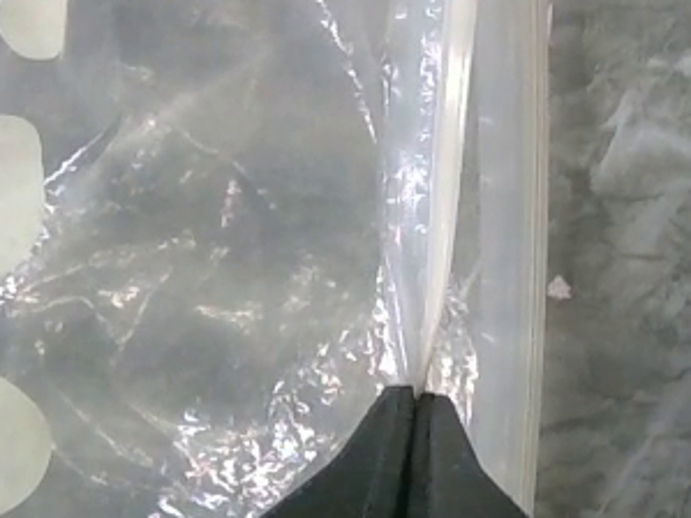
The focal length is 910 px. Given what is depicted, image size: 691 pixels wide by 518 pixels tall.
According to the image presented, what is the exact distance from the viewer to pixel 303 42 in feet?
0.663

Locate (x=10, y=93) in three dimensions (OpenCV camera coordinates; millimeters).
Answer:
(-77, -38, 223)

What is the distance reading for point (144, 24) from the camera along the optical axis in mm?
213

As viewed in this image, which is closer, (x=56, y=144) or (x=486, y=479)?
(x=486, y=479)

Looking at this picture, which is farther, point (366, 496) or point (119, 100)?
point (119, 100)

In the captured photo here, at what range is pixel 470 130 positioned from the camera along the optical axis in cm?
19.2

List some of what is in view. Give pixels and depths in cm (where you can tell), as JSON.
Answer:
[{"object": "clear zip-top bag", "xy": [68, 209]}, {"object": "zipper", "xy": [454, 93], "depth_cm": 17.8}]

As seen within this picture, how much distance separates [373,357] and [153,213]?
0.062 m

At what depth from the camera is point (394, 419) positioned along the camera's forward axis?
126 millimetres

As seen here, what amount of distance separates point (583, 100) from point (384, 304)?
61mm

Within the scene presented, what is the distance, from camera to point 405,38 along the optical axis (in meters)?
0.191

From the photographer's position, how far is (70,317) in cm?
22.6

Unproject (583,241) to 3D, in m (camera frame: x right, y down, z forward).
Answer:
(0.053, -0.004, 0.196)

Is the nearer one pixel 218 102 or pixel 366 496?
pixel 366 496

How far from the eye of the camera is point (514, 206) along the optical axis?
0.648 feet

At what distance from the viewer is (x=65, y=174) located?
0.222 metres

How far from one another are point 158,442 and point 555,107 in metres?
0.122
